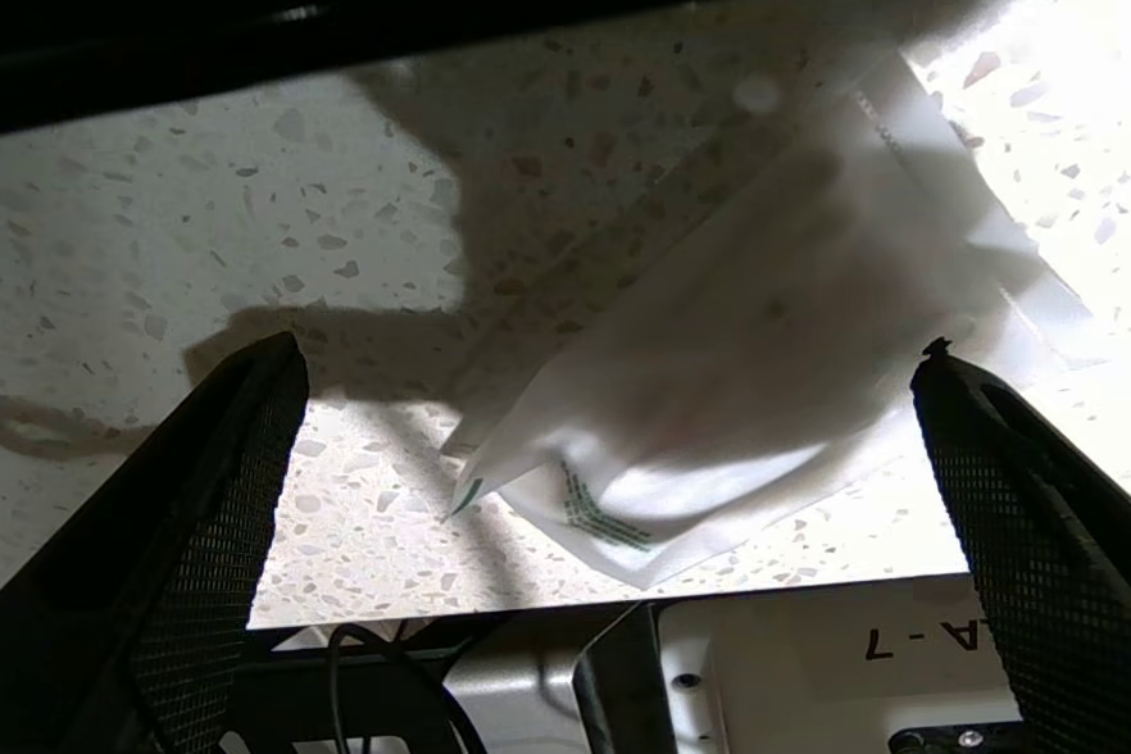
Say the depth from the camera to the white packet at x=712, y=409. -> 140 millimeters.
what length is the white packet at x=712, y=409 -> 100 millimeters.
